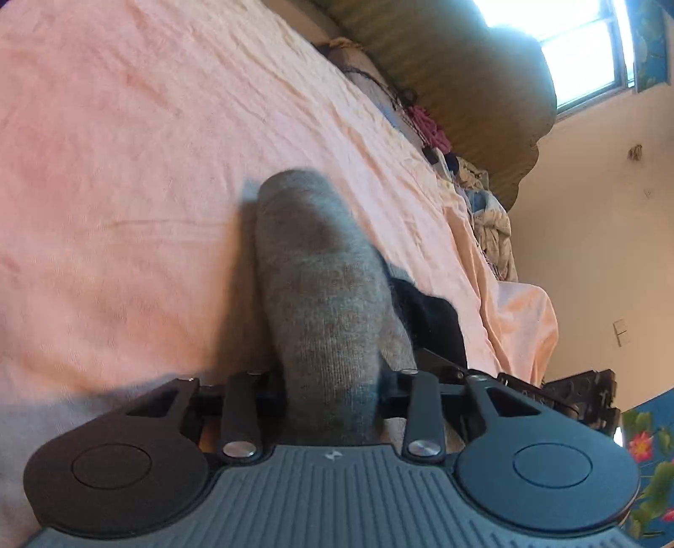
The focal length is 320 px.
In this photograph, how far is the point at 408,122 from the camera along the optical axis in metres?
1.01

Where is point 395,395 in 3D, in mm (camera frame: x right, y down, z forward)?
(20, 36, 95)

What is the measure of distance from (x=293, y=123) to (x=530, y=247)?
2.15 m

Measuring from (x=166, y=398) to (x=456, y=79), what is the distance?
1.55m

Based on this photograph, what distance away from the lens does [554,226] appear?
176.8 cm

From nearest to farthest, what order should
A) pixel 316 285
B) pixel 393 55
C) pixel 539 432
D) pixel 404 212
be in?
pixel 539 432
pixel 316 285
pixel 404 212
pixel 393 55

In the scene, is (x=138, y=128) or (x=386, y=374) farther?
(x=138, y=128)

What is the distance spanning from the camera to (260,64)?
0.25 meters

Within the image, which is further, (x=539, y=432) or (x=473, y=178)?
(x=473, y=178)

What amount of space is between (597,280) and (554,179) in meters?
0.76

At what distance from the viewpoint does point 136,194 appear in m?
0.12

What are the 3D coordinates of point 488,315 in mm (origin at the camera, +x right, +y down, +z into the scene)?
(301, 66, 552)

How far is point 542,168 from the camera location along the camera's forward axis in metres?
1.66

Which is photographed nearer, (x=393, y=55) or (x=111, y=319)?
(x=111, y=319)

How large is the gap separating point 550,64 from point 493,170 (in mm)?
789

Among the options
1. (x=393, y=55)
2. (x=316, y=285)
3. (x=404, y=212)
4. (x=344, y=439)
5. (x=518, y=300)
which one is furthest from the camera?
(x=393, y=55)

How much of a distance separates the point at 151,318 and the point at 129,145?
87 millimetres

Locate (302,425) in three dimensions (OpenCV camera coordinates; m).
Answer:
(-0.009, 0.045, 0.091)

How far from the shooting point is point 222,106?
0.614 ft

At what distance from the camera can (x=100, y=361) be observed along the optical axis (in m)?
0.08

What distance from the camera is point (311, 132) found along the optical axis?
27.4 cm

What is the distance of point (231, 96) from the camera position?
7.85 inches

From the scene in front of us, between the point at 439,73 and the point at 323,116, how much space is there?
1.20 m
